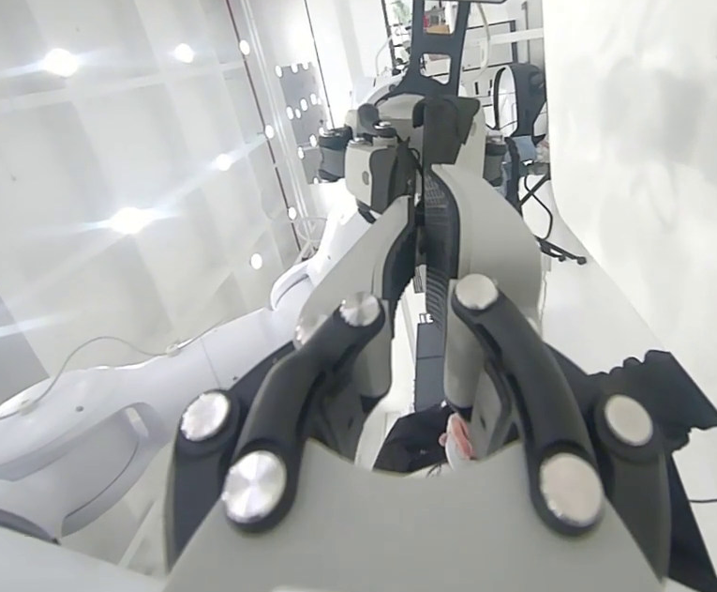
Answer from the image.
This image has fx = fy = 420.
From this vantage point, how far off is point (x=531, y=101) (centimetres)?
Approximately 244.2 cm.
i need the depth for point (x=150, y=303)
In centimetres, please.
Maybe 541.7 cm.
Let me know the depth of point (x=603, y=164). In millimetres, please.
Around 302 mm.
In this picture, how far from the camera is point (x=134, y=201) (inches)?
199.7 in or so.
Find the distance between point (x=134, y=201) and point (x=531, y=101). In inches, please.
Best guess: 178.2 in.
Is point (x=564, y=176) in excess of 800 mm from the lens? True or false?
false
